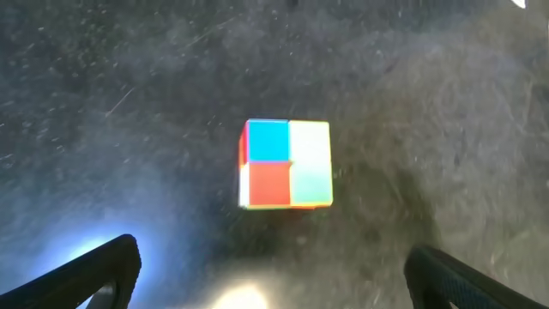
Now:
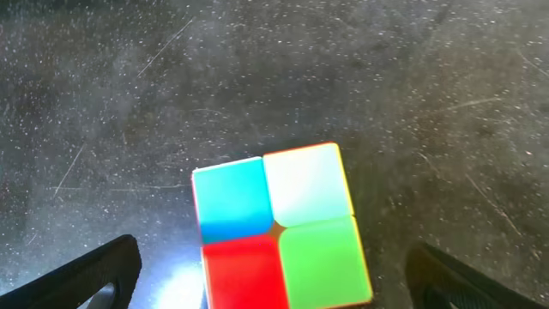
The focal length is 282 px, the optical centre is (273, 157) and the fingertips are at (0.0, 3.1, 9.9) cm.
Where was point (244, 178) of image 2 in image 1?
[277, 130]
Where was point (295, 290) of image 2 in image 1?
[295, 192]
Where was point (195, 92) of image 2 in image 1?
[227, 71]
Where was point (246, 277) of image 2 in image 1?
[270, 182]
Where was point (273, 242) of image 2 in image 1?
[287, 167]
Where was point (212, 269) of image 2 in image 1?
[252, 175]
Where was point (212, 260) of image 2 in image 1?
[252, 170]
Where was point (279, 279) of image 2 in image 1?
[287, 186]
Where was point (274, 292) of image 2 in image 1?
[283, 192]
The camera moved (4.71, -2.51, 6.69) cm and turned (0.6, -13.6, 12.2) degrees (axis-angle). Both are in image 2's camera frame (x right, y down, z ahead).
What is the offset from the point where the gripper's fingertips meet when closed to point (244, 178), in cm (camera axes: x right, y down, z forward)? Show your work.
In image 1: (277, 130)
Lens distortion: small
Without the rotation = (277, 130) rotated by (-0.6, 13.6, -12.2) degrees = (339, 125)
Disparity in x = 339 − 244 = 95 px
Pixels from centre = 339 − 273 = 66 px
Depth = (focal length × move right − pixels from centre × move ahead) ÷ disparity = (282 × 4.71 − 66 × 6.69) ÷ 95 = (1328.22 − 441.54) ÷ 95 = 886.68 ÷ 95 = 9.3 cm
Right of the camera = (x − centre x) × depth ÷ focal length = (244 − 273) × 9.3 ÷ 282 = -1.0 cm
Down from the camera = (y − centre y) × depth ÷ focal length = (178 − 157) × 9.3 ÷ 282 = 0.7 cm
Offset = (right, down, depth) − fingertips = (-1.0, 0.7, 9.3) − (0.0, 3.1, 9.9) = (-1.0, -2.4, -0.6) cm
Between the fingers? no
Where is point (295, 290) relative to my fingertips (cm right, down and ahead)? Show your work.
In image 1: (295, 192)
Lens distortion: small
Without the rotation = (295, 192) rotated by (-0.6, 13.6, -12.2) degrees = (372, 184)
Disparity in y = 184 − 290 = -106 px
Pixels from centre = 184 − 157 = 27 px
Depth = (focal length × move down − pixels from centre × move ahead) ÷ disparity = (282 × (-2.51) − 27 × 6.69) ÷ (-106) = (-707.82 − 180.63) ÷ (-106) = -888.45 ÷ (-106) = 8.4 cm
Right of the camera = (x − centre x) × depth ÷ focal length = (295 − 273) × 8.4 ÷ 282 = 0.7 cm
Down from the camera = (y − centre y) × depth ÷ focal length = (290 − 157) × 8.4 ÷ 282 = 4.0 cm
Offset = (right, down, depth) − fingertips = (0.7, 4.0, 8.4) − (0.0, 3.1, 9.9) = (0.7, 0.9, -1.5) cm
Between the fingers? yes
